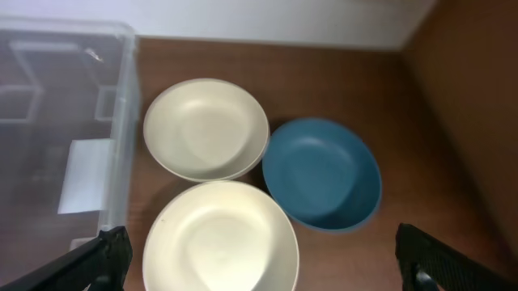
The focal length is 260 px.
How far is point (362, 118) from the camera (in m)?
0.559
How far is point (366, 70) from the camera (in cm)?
63.8
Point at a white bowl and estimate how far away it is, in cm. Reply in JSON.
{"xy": [207, 128], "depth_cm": 48.5}
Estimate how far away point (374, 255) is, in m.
0.418
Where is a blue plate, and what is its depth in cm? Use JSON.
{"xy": [320, 170], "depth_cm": 47.4}
